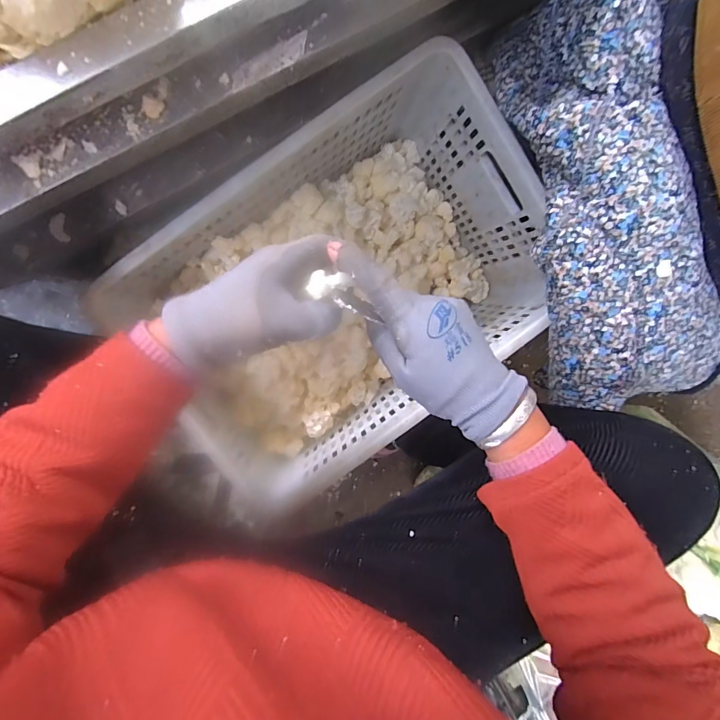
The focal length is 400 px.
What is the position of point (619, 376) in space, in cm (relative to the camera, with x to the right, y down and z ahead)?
(26.5, 1.7, 40.9)

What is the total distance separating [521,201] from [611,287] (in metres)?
0.185

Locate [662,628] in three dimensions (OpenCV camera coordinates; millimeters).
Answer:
(188, 167, 251)

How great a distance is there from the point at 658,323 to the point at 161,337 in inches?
17.38

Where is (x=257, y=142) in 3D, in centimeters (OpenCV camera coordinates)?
(-12.1, -25.7, 46.9)

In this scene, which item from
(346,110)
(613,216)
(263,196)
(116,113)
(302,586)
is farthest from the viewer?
(263,196)

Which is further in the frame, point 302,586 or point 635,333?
point 635,333

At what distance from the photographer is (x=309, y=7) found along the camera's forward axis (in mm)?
319

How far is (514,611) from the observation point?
13.50 inches

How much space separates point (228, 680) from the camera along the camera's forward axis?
147mm

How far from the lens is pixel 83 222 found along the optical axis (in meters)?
0.459

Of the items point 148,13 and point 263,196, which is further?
point 263,196

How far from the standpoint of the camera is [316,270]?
0.952 ft

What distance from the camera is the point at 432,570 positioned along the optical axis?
1.163 feet

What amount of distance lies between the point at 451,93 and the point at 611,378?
38.1cm

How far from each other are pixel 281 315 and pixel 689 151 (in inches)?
16.06

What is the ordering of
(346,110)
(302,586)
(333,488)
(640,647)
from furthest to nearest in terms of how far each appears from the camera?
(333,488), (346,110), (640,647), (302,586)

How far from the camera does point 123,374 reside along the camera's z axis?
0.247 meters

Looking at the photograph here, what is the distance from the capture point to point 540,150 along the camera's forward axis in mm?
401

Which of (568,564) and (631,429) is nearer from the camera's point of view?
(568,564)

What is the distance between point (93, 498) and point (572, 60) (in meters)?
0.552

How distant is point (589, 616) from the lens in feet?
0.865

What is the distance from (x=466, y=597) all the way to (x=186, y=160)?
532 millimetres
